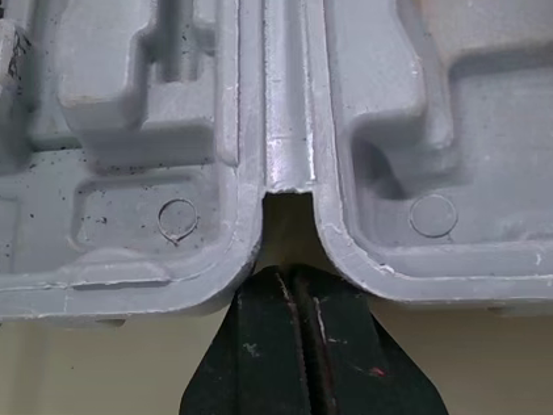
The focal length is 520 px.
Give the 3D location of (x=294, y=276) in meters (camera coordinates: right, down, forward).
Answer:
(0.003, 0.011, 0.083)

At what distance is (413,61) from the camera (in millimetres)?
93

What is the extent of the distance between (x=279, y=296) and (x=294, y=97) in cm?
3.5

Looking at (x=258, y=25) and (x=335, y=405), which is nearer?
(x=335, y=405)

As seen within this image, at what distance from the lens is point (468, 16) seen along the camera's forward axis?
0.106m

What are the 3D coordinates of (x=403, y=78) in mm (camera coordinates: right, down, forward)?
(22, -22, 92)

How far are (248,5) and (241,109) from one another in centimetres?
2.2

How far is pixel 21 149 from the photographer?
0.110 m

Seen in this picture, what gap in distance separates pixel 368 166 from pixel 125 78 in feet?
0.159

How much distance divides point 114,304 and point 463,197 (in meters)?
0.066

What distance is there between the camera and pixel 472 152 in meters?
0.102

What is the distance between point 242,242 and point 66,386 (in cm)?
4.9

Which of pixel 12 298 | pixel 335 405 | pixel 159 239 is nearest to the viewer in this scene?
pixel 335 405

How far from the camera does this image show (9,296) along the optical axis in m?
0.082

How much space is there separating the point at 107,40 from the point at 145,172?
2.7 centimetres

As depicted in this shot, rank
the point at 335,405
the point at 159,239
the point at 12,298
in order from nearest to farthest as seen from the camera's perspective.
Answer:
the point at 335,405 → the point at 12,298 → the point at 159,239

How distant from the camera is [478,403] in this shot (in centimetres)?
8.6

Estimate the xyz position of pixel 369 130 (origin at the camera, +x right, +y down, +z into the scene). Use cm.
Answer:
(1.6, -1.3, 9.1)

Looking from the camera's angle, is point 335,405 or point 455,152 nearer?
point 335,405

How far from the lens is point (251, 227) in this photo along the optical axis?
0.264 feet

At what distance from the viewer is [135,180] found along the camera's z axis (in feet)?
0.353

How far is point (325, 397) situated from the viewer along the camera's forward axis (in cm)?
6.0

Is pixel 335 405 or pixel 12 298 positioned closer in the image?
pixel 335 405
